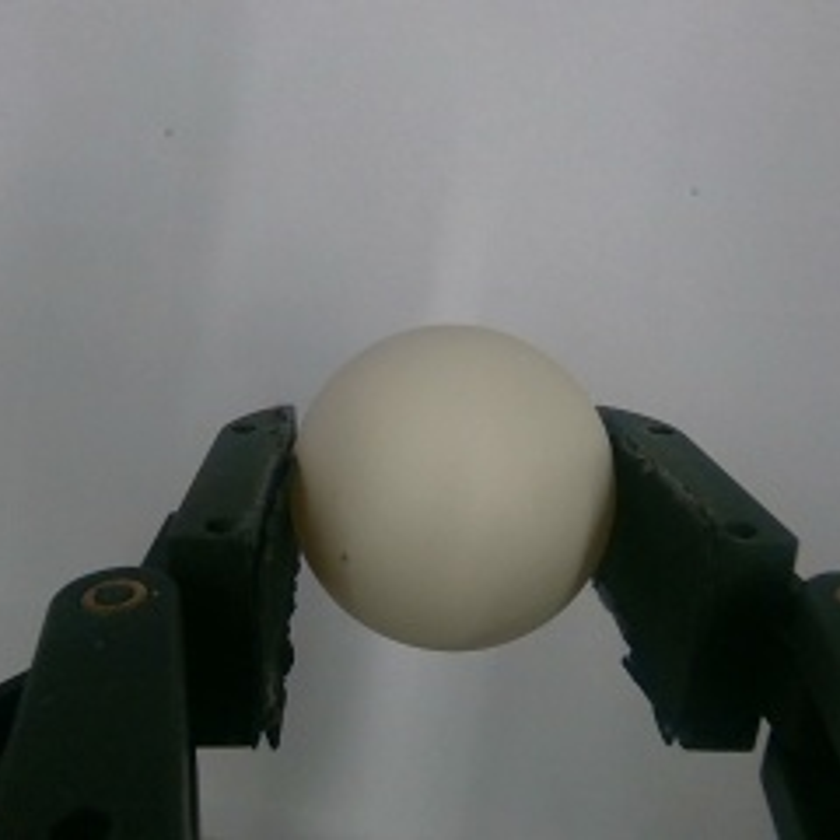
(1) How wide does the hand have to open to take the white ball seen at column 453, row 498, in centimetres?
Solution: About 3.4 cm
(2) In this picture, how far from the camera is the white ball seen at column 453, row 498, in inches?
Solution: About 2.9 in
